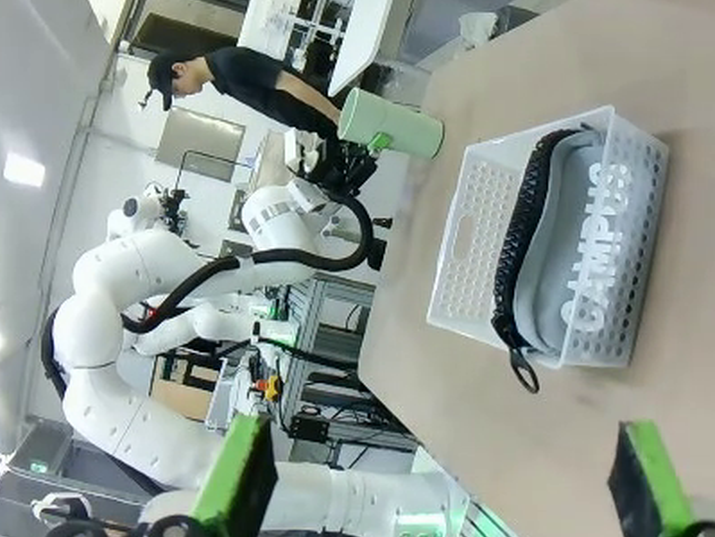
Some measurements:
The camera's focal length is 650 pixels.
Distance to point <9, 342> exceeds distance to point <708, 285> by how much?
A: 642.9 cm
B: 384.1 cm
B
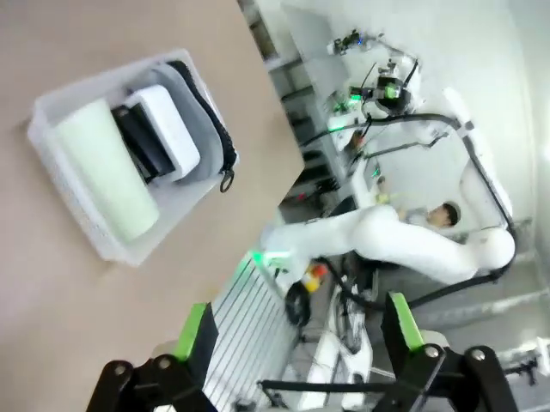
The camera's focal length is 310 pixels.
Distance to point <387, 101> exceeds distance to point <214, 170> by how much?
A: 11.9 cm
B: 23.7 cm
B
